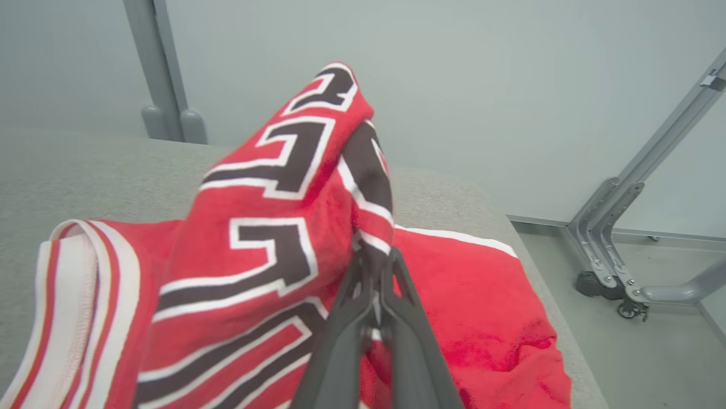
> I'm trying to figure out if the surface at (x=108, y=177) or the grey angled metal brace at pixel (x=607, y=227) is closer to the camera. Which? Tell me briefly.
It looks like the surface at (x=108, y=177) is nearer.
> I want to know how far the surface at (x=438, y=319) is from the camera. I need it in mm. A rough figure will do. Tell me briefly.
Somewhere near 180 mm.
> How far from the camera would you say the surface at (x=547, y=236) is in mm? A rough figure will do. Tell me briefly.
Depth: 917 mm.
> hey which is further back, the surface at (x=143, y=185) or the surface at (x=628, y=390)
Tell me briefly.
The surface at (x=628, y=390) is more distant.
